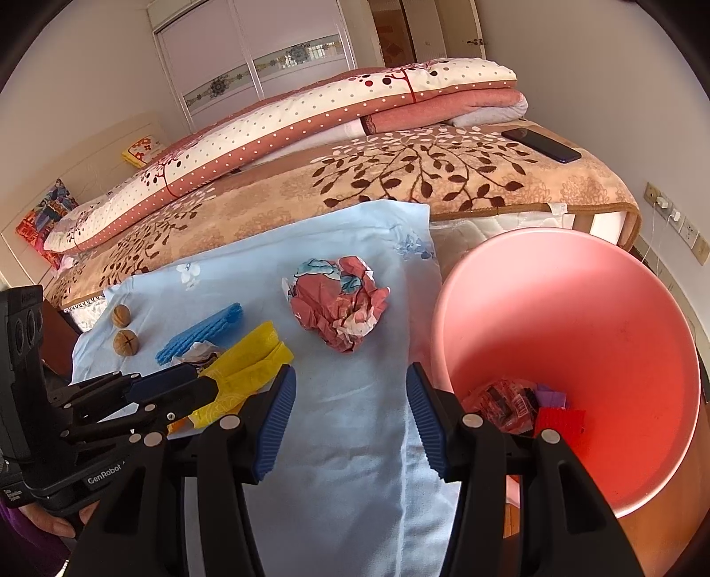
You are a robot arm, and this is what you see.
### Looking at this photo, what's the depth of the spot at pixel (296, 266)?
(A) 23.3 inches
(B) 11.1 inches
B

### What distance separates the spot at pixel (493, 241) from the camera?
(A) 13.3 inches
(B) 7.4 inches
B

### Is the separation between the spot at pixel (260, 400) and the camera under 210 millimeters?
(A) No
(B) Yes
B

